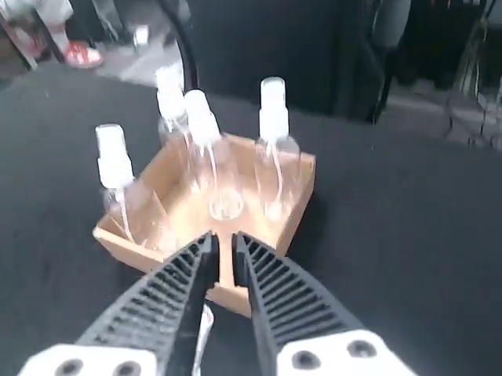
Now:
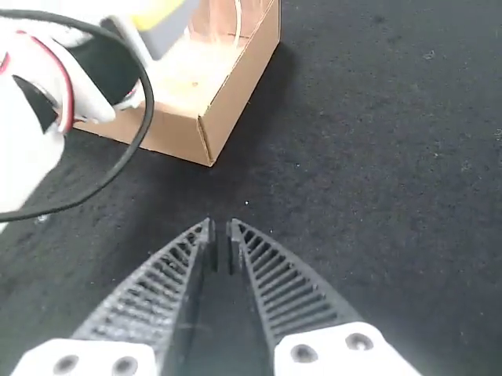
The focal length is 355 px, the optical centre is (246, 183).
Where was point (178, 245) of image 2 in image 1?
on the gripper
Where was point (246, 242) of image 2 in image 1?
on the gripper
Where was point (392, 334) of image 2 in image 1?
out of view
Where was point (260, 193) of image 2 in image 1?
hidden
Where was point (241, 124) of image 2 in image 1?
hidden
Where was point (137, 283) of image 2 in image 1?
on the gripper
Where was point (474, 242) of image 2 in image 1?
out of view
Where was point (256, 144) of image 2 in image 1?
hidden
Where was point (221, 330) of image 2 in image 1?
out of view
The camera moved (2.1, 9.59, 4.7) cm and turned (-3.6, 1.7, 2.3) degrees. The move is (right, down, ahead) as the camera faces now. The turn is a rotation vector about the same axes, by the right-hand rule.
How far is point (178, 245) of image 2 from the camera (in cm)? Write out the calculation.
In image 1: it moves with the camera, so can't triangulate
Depth: about 11.7 cm
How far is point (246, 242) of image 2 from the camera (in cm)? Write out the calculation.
In image 1: it moves with the camera, so can't triangulate
Depth: about 12.3 cm
